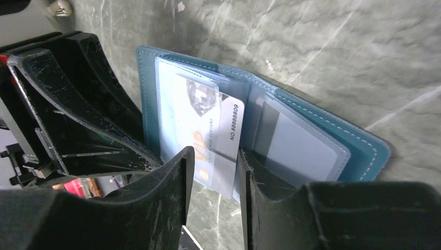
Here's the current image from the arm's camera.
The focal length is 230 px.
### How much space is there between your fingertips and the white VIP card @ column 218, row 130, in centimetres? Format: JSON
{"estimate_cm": 1.5}

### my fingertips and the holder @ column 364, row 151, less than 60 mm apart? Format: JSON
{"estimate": false}

